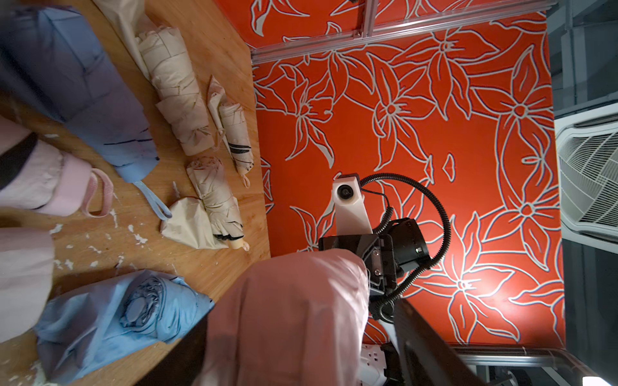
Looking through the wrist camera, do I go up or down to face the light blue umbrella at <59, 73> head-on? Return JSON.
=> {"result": "up"}
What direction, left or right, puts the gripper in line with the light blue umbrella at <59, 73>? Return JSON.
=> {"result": "left"}
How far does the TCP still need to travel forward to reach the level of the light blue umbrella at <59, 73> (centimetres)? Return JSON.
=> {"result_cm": 14.7}
